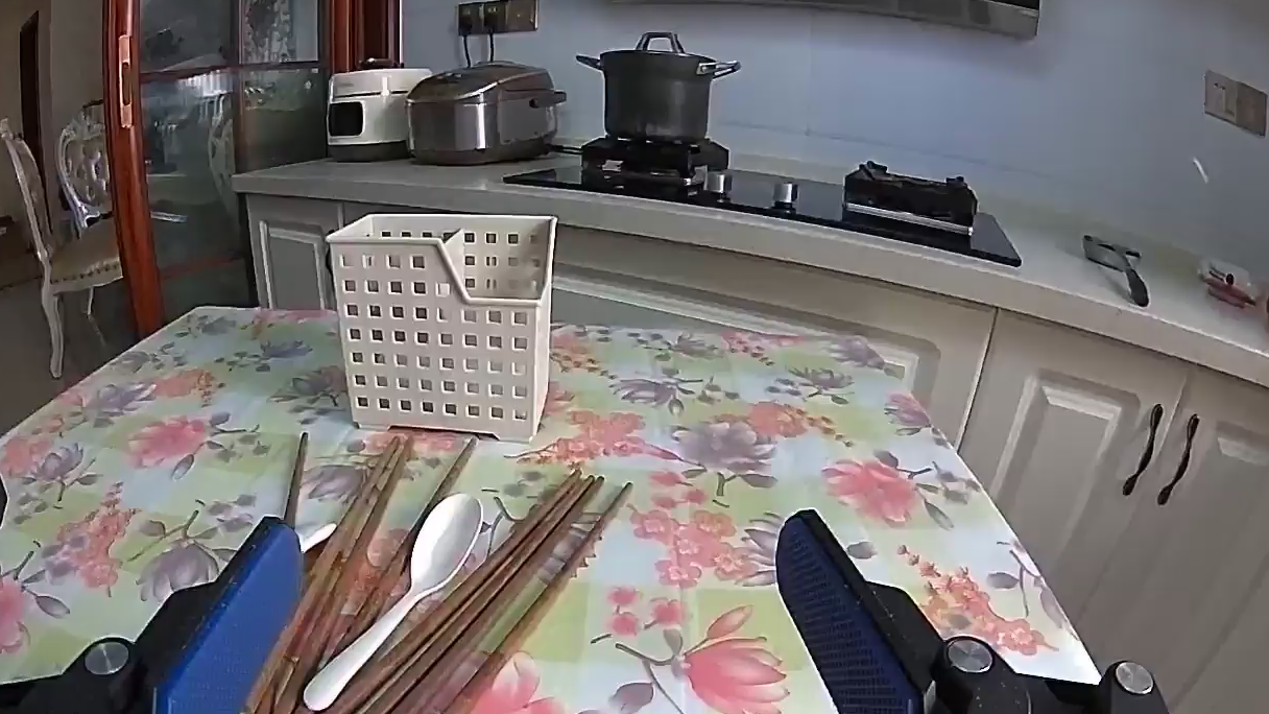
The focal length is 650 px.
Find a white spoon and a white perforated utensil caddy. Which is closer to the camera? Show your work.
White spoon: pixel (447, 538), depth ~ 34.3 cm
White perforated utensil caddy: pixel (441, 302), depth ~ 42.3 cm
Comparison: 34.3 < 42.3
Closer to the camera: white spoon
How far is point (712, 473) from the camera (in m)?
0.423
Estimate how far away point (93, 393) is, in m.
0.513
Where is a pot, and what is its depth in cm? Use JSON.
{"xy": [655, 90], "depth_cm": 100.3}
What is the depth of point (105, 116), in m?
1.174
